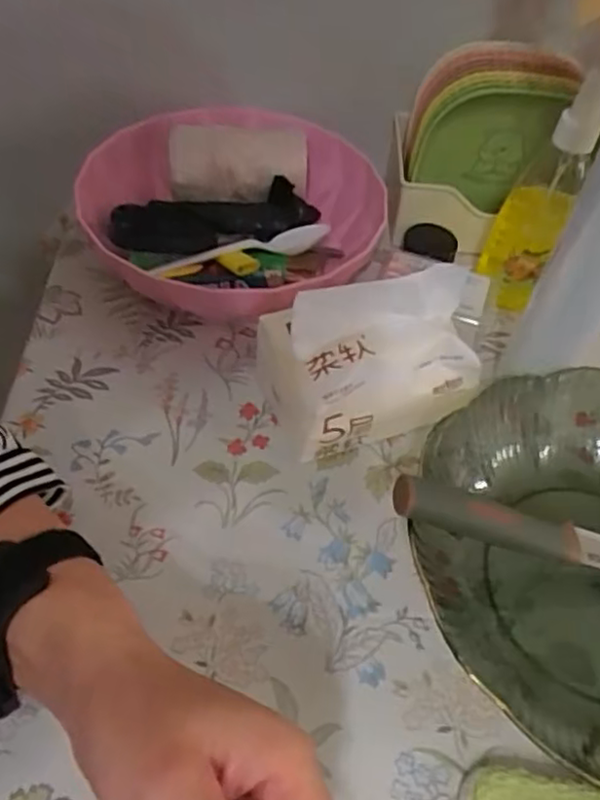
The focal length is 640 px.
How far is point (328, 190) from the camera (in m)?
0.48
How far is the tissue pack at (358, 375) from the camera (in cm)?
41.5
